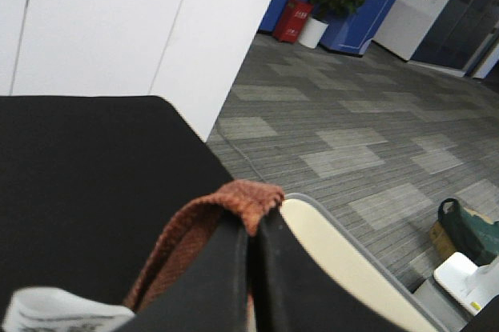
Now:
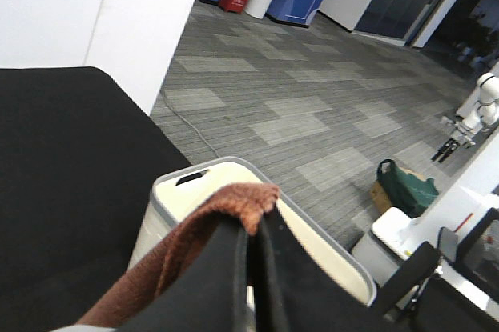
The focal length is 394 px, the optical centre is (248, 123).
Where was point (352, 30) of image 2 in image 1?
[407, 59]
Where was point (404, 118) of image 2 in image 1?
[466, 154]
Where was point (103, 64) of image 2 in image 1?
[166, 93]
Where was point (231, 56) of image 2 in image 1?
[284, 85]
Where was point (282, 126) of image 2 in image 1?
[334, 157]
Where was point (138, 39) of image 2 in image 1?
[200, 70]
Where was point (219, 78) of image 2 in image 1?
[271, 106]
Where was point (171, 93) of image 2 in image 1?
[223, 121]
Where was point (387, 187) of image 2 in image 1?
[449, 229]
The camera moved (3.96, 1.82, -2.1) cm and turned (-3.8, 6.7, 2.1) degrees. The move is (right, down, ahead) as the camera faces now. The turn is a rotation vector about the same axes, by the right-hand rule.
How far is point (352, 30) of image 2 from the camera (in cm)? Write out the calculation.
In image 1: (407, 59)
Lens distortion: small
Corrected for the turn = (407, 59) rotated by (3.8, -6.7, -2.1) degrees = (354, 30)
Disparity in x = 354 − 352 = 2 px, too small to triangulate
Depth by eye ≈ 679.0 cm
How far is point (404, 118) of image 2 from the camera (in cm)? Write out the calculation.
In image 1: (466, 154)
Lens distortion: small
Corrected for the turn = (466, 154) rotated by (3.8, -6.7, -2.1) degrees = (409, 120)
Disparity in x = 409 − 404 = 5 px, too small to triangulate
Depth by eye ≈ 455.4 cm
